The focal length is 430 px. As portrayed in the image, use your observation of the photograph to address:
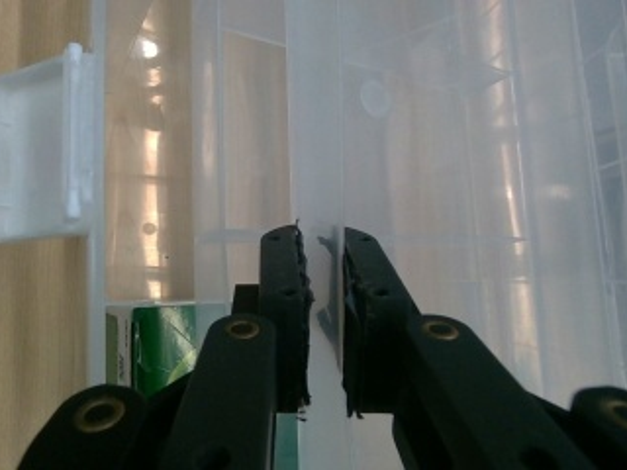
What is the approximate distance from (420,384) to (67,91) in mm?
146

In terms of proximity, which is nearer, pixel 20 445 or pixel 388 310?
pixel 388 310

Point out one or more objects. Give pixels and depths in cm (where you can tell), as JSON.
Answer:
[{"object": "thin clear divider", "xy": [314, 147]}, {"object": "green label", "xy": [157, 343], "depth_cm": 16.5}]

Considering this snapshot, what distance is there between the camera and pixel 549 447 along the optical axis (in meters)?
0.050

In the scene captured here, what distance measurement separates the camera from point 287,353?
79mm

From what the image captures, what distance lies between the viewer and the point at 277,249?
0.321ft

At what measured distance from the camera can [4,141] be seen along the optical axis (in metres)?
0.163

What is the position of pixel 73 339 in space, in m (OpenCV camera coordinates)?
(-0.126, 0.055, 0.211)

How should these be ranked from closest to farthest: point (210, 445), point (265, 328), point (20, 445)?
point (210, 445) → point (265, 328) → point (20, 445)

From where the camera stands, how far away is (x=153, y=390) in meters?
0.163

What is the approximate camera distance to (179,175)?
255 millimetres

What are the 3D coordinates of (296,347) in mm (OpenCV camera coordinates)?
(-3, 21, 80)

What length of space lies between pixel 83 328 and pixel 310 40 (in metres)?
0.183

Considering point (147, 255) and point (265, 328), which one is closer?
point (265, 328)

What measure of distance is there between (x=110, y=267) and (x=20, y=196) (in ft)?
0.243

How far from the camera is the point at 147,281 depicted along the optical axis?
0.774 ft

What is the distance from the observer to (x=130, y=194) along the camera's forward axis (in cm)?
23.6

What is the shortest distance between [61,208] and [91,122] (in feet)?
0.103
